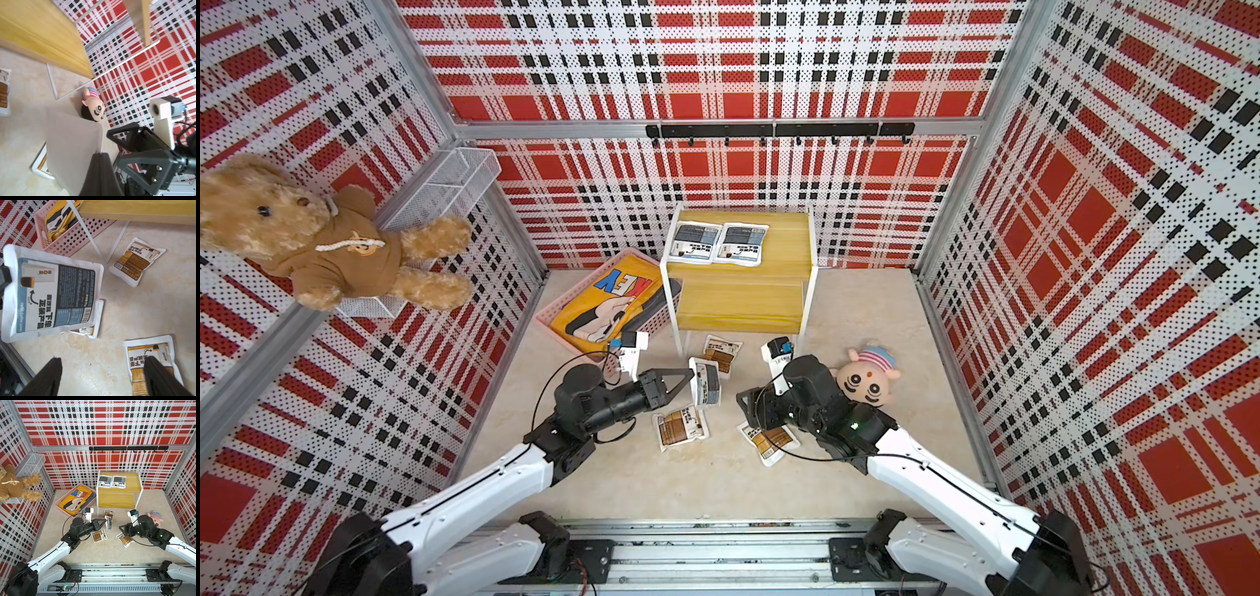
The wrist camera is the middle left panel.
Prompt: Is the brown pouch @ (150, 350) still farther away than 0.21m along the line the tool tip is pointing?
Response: No

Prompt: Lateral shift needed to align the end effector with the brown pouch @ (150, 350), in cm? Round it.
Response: Right by 10cm

